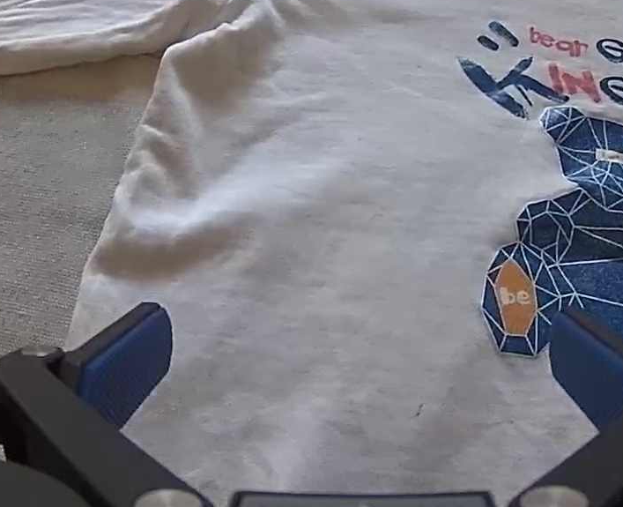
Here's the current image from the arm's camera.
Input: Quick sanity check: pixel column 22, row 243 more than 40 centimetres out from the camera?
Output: no
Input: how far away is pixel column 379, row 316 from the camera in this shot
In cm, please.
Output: 23.2 centimetres
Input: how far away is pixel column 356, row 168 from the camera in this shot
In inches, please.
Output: 10.2 inches
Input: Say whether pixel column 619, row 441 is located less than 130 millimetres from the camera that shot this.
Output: yes
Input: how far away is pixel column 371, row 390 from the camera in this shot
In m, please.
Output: 0.220 metres
